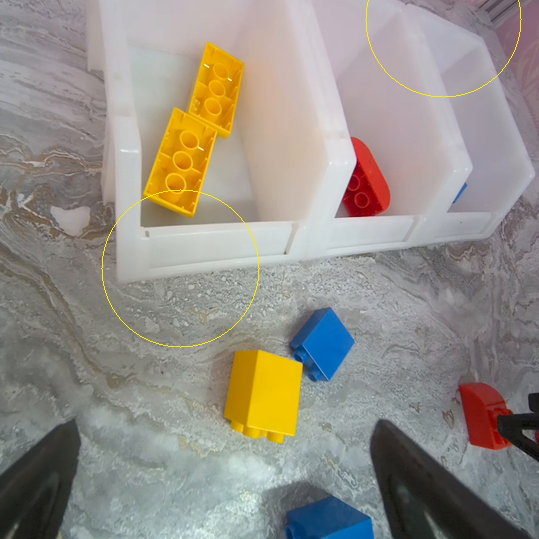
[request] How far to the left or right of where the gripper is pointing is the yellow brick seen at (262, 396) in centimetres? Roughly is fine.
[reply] Right: 2 centimetres.
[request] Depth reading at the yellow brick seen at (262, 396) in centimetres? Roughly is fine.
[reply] 17 centimetres.
